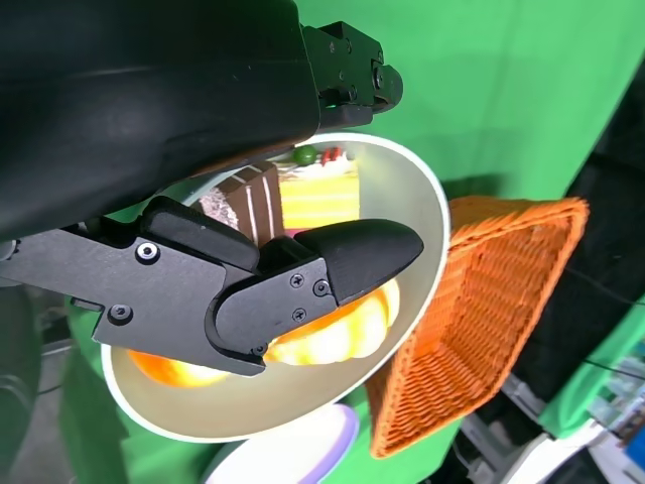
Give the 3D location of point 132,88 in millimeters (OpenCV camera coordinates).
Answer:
(-31, -25, 63)

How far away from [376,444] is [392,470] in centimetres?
38.2

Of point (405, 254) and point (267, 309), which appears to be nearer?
point (267, 309)

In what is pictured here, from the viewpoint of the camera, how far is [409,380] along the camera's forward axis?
471 mm

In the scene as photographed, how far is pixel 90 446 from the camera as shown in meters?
0.32

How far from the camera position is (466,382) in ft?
1.58

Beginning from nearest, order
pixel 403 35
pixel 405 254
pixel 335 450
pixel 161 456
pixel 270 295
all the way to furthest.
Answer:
1. pixel 270 295
2. pixel 405 254
3. pixel 403 35
4. pixel 161 456
5. pixel 335 450

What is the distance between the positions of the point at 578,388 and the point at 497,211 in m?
0.82

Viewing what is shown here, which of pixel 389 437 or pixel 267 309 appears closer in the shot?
pixel 267 309

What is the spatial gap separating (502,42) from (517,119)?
82mm

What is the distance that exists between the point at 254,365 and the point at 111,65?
8.2cm

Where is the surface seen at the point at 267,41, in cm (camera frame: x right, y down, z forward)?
(-1.3, -4.3, 8.4)

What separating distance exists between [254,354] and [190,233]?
0.134ft

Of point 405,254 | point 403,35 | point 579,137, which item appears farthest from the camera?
point 579,137

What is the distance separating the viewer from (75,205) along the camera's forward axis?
63 mm

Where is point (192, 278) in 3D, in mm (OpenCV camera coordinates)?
(-32, 8, 92)

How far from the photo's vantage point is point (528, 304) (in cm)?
41.0

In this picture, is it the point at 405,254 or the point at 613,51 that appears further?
the point at 613,51

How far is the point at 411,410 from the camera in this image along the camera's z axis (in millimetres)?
450

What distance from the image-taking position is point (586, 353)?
33.78 inches

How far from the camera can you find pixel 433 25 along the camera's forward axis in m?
0.27

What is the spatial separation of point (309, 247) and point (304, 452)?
0.45 m

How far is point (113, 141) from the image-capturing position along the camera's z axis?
0.06 meters
